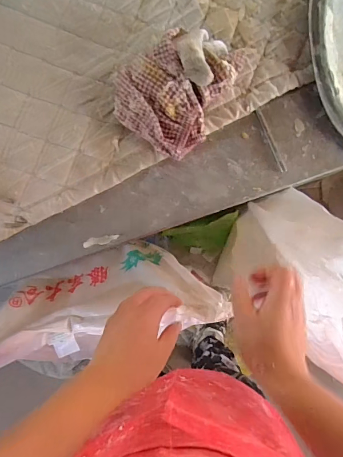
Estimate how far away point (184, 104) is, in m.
0.358
